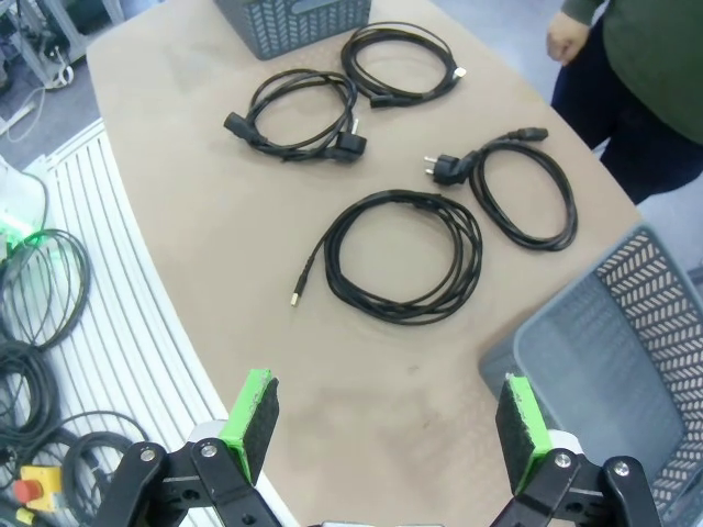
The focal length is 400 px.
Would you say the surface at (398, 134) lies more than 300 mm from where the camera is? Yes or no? yes
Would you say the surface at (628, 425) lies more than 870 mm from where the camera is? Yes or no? no
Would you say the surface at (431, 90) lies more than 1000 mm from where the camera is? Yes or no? no
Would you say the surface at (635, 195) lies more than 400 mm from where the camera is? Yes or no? yes
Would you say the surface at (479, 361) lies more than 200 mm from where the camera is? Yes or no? yes
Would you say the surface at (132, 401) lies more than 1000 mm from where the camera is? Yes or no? no
